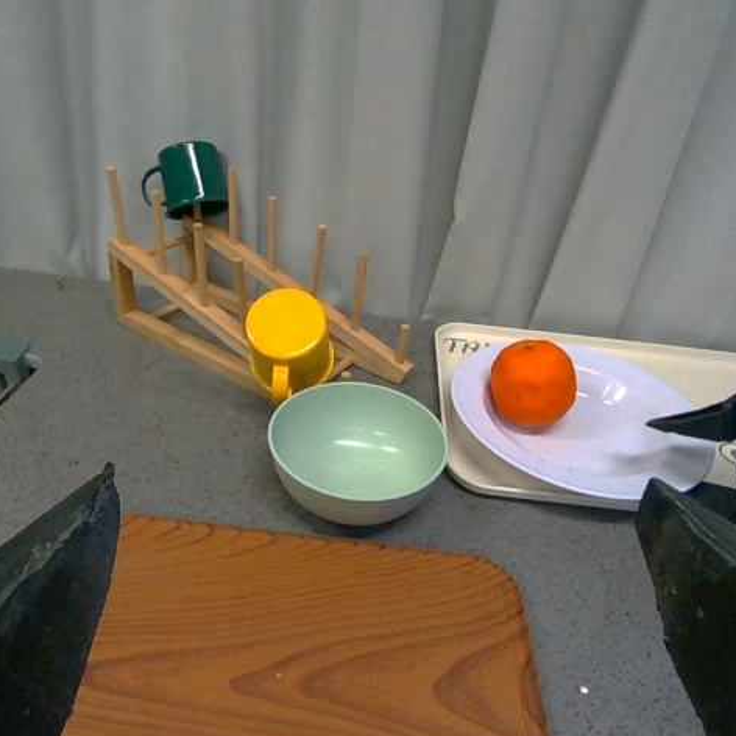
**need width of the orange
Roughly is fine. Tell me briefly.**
Probably around 3 in.

